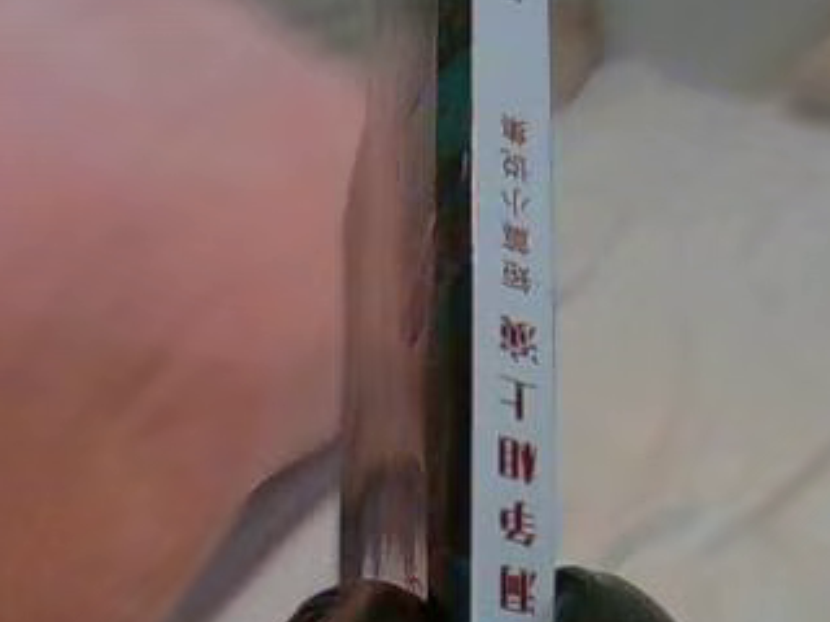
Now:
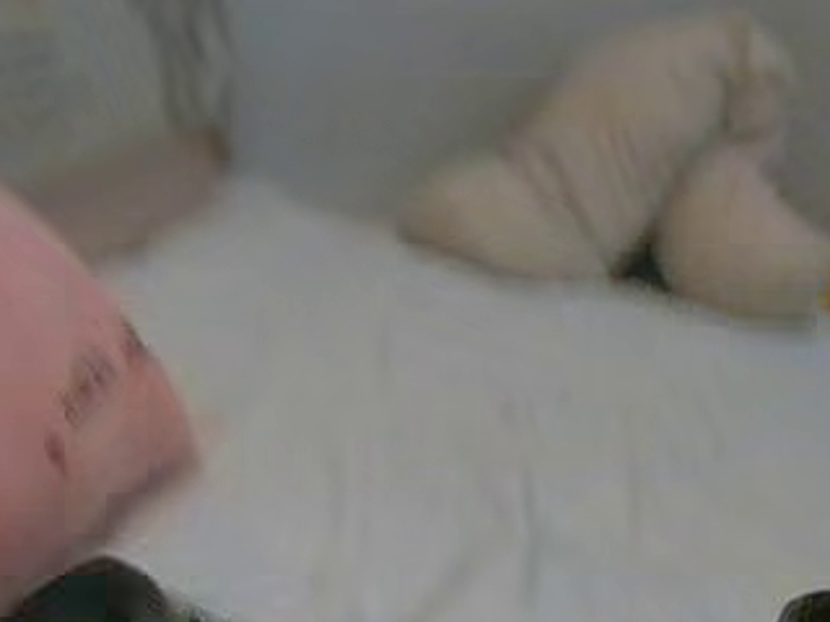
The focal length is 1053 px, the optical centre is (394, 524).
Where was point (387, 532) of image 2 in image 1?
[741, 415]
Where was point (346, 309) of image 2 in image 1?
[722, 185]
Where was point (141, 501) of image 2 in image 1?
hidden
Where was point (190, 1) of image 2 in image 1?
out of view
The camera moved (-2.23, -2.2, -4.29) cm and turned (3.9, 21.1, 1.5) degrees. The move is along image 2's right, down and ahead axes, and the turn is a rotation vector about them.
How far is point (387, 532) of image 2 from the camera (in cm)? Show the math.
In image 1: (741, 415)
Lens distortion: small
Corrected for the turn = (741, 415) rotated by (-3.9, -21.1, -1.5) degrees = (339, 488)
Disparity in x = 339 - 387 = -48 px
Pixels from centre = 339 - 394 = -55 px
Depth = (focal length × move right - pixels from centre × move ahead) / disparity = (1053 × (-2.23) - (-55) × (-4.29)) / (-48) = (-2348.19 - 235.95) / (-48) = -2584.14 / (-48) = 53.8 cm
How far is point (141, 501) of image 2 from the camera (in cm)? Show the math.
In image 1: hidden, so can't triangulate
Depth by eye ≈ 50.5 cm
